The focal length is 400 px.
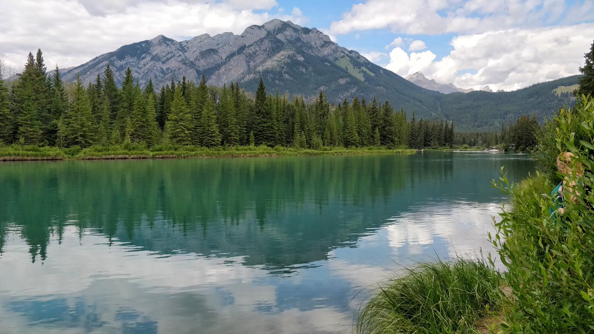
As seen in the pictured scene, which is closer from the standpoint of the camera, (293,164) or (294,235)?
(294,235)

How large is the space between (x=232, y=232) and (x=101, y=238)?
18.5ft

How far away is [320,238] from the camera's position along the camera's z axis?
17.2m

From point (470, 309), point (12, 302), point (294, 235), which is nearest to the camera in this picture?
point (470, 309)

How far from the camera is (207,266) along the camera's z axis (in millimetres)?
13273

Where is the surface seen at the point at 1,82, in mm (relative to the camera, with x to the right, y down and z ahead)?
(-53998, -15480, 72250)

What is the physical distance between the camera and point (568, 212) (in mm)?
3559

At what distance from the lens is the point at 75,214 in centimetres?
2258

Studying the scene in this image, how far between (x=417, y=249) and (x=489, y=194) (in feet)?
66.3

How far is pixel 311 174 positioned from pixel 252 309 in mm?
38130

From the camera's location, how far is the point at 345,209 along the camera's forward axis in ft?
81.8

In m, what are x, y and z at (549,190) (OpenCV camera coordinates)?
(2.46, 0.23, 3.86)

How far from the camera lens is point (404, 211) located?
24.2 metres

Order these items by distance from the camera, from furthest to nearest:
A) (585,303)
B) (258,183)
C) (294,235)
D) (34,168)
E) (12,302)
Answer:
(34,168), (258,183), (294,235), (12,302), (585,303)

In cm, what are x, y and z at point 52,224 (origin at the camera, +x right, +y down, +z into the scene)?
(-1220, 287, 1973)

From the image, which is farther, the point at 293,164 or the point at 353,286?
the point at 293,164

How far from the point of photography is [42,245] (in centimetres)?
1592

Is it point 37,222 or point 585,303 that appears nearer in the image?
point 585,303

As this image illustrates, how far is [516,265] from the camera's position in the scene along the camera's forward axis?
13.9 feet

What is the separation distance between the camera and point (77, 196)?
2864cm

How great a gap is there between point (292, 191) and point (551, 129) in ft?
65.5

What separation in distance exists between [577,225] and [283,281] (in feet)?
30.0

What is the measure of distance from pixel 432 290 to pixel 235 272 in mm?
6617
